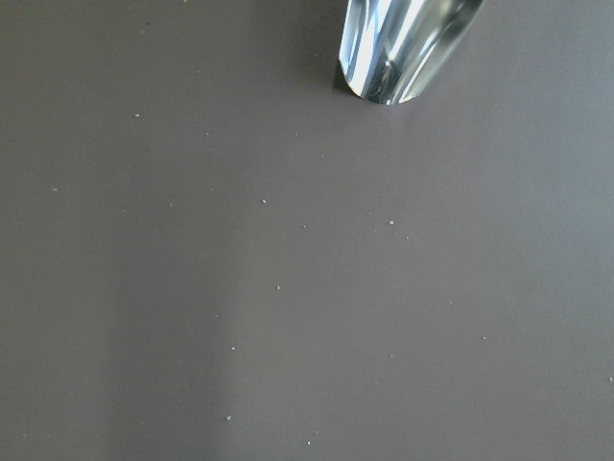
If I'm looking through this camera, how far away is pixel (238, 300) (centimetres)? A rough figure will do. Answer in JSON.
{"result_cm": 35}
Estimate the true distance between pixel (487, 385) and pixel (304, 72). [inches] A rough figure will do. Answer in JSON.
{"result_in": 12}
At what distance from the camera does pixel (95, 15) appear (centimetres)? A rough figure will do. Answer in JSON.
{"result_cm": 34}
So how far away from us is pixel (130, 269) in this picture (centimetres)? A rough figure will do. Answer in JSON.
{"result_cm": 35}
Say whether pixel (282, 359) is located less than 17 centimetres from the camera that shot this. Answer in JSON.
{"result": false}
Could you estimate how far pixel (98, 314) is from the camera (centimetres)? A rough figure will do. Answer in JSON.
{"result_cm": 35}
